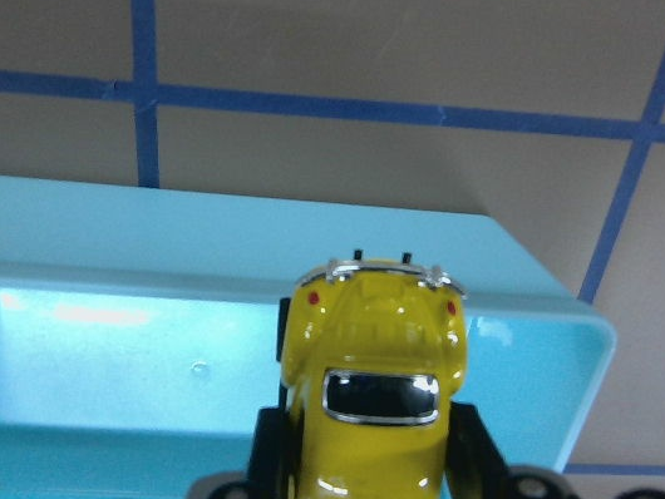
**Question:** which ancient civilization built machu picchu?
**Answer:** the inca

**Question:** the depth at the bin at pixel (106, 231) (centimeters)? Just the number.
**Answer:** 23.3

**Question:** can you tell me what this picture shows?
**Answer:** a yellow toy car is held in a dark gripper in front of a light blue bin, on a grey surface marked with blue lines.

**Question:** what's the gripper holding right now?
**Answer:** a yellow toy car

